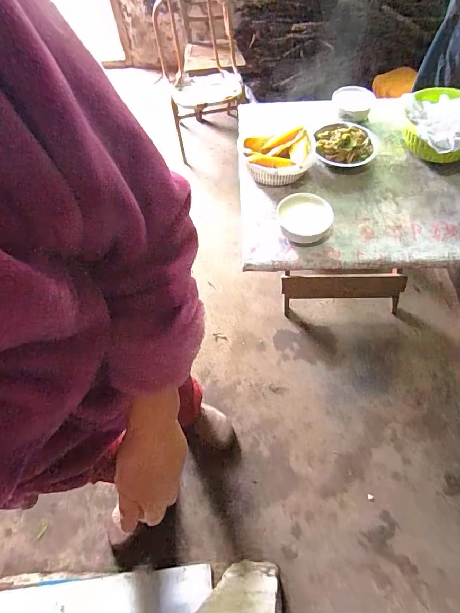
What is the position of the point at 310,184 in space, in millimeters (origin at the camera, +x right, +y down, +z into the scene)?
(222, -338, 968)

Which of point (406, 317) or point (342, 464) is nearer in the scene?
point (342, 464)

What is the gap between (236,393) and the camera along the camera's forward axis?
1.256 m

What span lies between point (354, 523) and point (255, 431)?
0.358m

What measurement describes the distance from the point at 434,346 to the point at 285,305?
1.756ft

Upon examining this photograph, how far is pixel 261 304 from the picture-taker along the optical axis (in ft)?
4.515

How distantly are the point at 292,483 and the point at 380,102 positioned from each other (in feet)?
3.811

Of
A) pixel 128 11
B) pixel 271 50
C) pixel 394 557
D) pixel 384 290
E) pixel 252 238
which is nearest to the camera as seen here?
pixel 252 238

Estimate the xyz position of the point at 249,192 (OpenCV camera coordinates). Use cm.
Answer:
(5.5, -31.4, 96.2)

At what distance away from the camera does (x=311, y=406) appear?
122.2 cm

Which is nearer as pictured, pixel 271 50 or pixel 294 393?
pixel 294 393

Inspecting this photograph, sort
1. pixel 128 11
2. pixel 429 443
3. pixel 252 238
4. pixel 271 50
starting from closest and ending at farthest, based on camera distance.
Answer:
pixel 252 238 → pixel 429 443 → pixel 271 50 → pixel 128 11

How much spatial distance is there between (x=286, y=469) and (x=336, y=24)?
1.814 m

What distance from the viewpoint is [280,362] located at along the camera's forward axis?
1292 mm

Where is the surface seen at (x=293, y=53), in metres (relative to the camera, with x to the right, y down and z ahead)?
(0.311, -1.233, 1.656)

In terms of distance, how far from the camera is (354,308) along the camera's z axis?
132.7 cm

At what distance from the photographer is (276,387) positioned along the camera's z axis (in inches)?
49.46

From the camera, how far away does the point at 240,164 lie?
3.168 ft

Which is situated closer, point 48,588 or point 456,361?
point 48,588

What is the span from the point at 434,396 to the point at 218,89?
5.115 feet

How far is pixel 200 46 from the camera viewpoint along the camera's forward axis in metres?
1.761

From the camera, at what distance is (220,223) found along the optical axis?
1637mm

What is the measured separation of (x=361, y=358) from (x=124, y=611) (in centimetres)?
93.3
